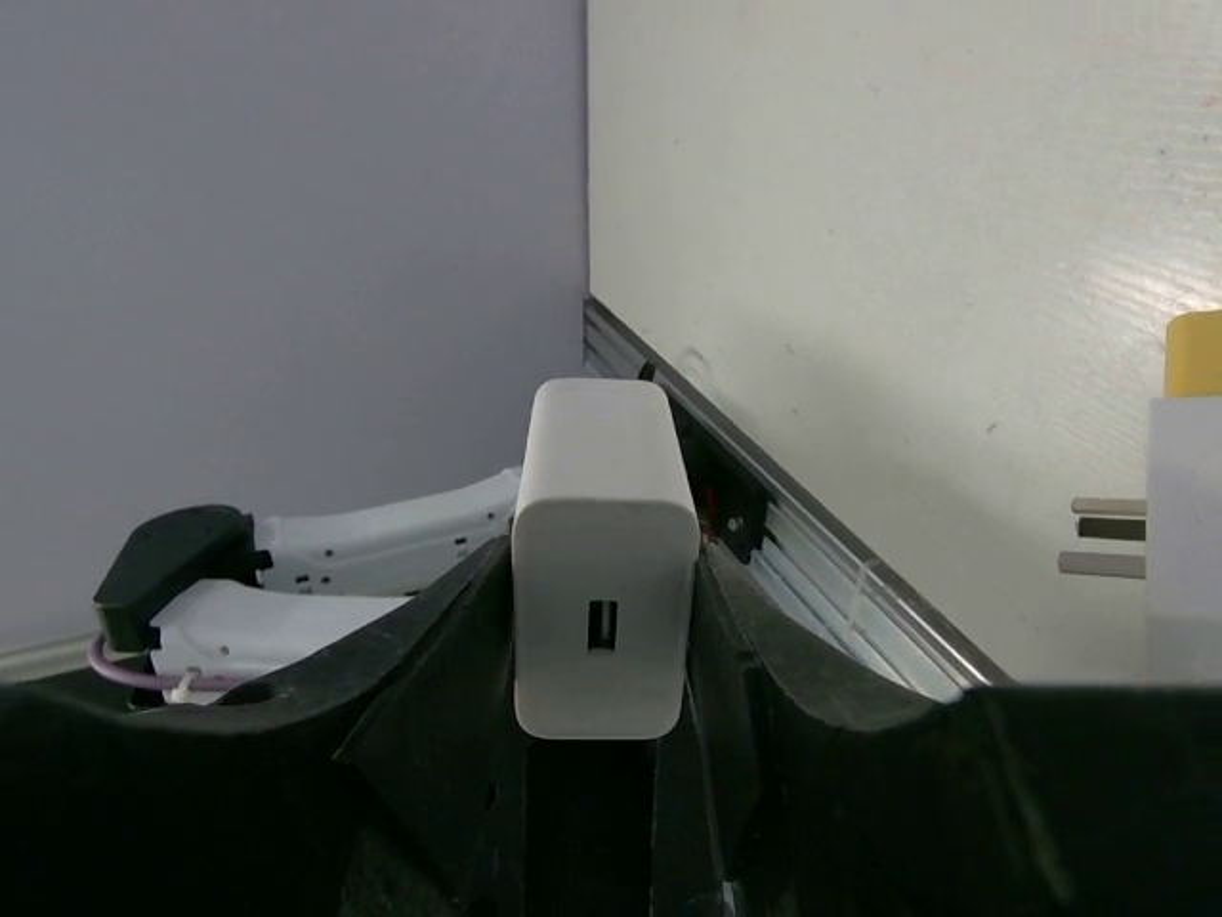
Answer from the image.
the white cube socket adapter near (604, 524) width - 0.031 m.
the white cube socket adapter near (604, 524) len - 0.075 m.
